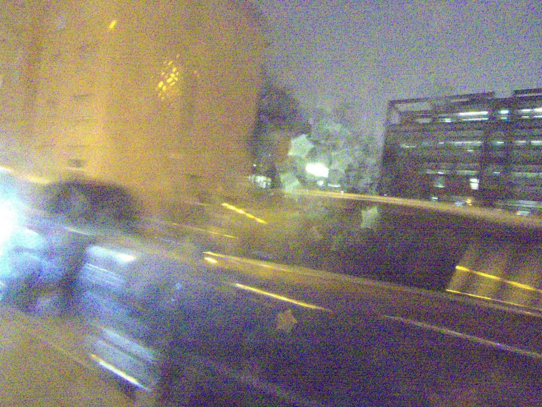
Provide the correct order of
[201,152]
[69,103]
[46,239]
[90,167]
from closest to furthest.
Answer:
1. [46,239]
2. [90,167]
3. [69,103]
4. [201,152]

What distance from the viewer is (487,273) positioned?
1515 mm

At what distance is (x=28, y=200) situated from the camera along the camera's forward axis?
391 cm

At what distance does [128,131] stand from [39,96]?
872cm

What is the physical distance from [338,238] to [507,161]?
44.5 m

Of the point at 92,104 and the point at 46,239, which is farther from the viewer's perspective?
the point at 92,104

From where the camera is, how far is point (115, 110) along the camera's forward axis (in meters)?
17.9

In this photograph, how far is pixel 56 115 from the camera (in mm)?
20709

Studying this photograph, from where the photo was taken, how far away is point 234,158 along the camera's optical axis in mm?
25925

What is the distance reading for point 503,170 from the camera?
38.0 metres

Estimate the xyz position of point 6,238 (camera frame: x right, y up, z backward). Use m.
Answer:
(-3.04, -0.39, -3.87)

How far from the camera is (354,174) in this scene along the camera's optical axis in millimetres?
40603

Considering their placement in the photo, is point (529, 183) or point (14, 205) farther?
point (529, 183)

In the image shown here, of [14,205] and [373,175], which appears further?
[373,175]

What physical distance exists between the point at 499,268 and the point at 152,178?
66.8ft

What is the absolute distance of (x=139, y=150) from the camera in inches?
758

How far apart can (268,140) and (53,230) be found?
78.3 feet

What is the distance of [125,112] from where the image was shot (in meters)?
18.4

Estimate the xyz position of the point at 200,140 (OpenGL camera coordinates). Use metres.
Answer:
(-4.77, 4.08, -22.89)

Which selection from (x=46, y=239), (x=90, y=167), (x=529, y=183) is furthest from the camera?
(x=529, y=183)

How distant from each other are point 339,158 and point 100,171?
36901 millimetres

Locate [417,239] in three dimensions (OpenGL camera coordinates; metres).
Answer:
(0.78, -0.18, -1.76)

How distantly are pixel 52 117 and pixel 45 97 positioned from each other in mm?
1455
